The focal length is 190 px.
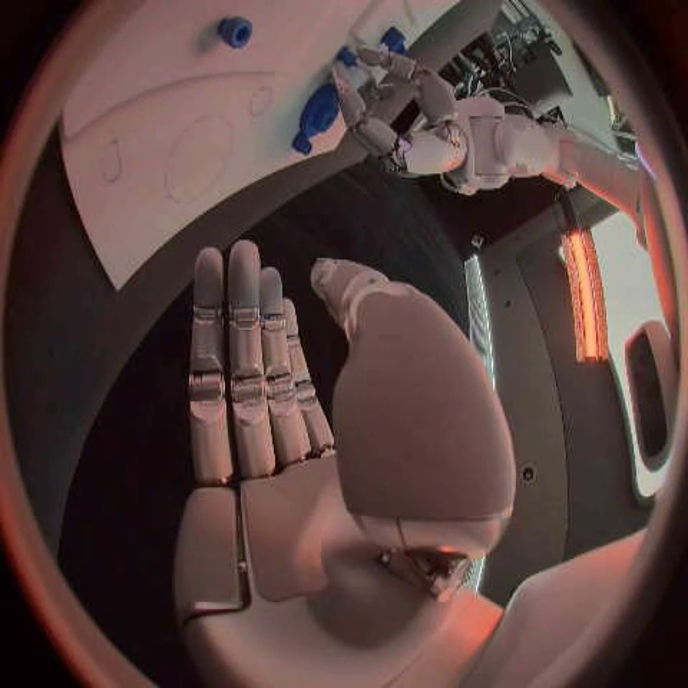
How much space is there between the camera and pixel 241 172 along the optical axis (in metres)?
0.158

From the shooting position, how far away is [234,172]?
148mm

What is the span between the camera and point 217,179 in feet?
0.439
